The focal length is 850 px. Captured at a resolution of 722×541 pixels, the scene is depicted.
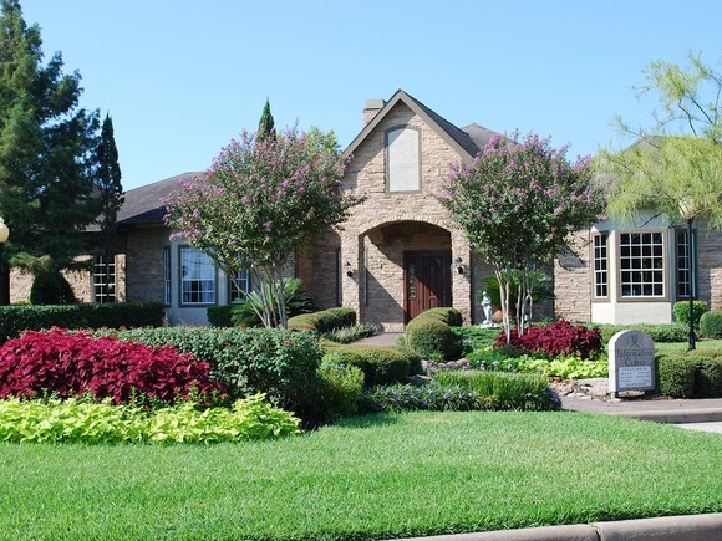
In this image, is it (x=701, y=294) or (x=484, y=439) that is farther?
(x=701, y=294)

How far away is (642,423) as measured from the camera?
381 inches

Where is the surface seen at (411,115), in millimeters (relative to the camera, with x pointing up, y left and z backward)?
(4388, -1422, -23918)

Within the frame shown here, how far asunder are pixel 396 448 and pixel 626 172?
468 inches

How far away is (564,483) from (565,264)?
18.1 metres

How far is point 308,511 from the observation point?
221 inches

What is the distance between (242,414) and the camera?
8481 mm

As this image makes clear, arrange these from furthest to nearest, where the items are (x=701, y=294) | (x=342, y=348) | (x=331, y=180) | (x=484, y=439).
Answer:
1. (x=701, y=294)
2. (x=331, y=180)
3. (x=342, y=348)
4. (x=484, y=439)

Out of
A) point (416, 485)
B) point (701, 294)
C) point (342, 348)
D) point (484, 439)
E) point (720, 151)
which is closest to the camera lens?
point (416, 485)

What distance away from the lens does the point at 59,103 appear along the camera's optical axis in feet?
82.8

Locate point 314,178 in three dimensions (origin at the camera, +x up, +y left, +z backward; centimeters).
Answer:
(195, 99, -1802)

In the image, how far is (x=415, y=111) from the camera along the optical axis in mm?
23744

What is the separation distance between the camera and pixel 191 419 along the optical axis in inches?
330

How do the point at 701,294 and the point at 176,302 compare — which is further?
the point at 176,302

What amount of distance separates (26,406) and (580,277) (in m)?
17.8

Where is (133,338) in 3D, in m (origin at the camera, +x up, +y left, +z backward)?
(-0.84, 2.78, -10.44)

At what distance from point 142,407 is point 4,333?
1484cm

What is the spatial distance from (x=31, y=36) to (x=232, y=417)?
66.6 feet

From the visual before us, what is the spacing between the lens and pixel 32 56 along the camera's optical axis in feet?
80.9

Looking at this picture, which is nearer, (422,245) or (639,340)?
(639,340)

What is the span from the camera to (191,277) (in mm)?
26997

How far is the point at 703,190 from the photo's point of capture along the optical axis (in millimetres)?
15416

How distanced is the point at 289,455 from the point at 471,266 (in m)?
16.4
